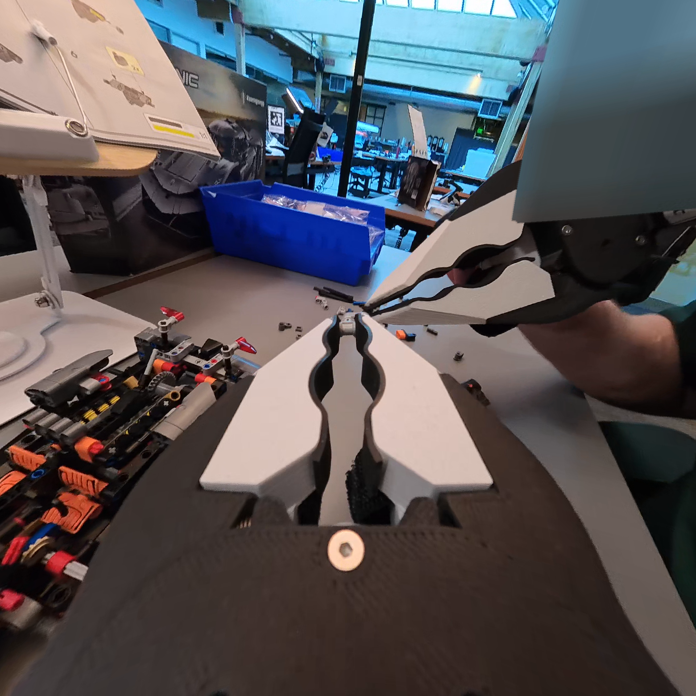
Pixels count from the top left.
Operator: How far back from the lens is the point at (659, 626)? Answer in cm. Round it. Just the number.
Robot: 17
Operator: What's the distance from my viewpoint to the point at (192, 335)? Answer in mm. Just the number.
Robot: 324
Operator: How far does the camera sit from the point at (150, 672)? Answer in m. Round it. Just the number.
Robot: 0.04
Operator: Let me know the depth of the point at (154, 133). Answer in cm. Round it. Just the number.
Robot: 26
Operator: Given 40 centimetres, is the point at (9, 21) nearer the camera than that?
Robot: Yes.
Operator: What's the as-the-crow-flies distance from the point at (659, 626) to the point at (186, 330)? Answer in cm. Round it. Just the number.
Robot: 44
